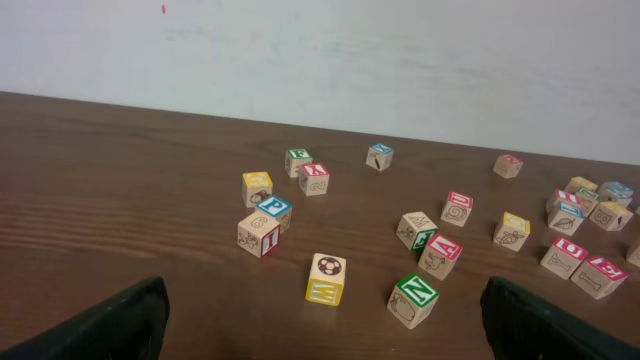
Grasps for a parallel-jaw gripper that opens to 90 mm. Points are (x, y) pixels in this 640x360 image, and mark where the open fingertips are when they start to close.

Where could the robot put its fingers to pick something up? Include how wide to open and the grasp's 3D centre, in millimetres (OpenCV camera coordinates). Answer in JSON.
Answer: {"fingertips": [[388, 278], [435, 340]], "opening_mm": 68, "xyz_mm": [79, 113, 289]}

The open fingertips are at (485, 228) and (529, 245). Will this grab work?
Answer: Yes

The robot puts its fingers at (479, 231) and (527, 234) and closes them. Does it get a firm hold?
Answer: Yes

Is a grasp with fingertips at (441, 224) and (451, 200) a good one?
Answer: Yes

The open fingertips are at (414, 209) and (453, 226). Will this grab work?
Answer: No

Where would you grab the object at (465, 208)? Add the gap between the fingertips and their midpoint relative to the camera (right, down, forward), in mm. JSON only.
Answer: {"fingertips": [[434, 206], [473, 222]], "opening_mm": 52, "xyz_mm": [173, 44, 424]}

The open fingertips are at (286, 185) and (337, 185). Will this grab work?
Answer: Yes

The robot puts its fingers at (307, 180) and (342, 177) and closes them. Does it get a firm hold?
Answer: No

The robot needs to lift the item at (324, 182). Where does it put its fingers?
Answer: [[292, 186], [330, 183]]

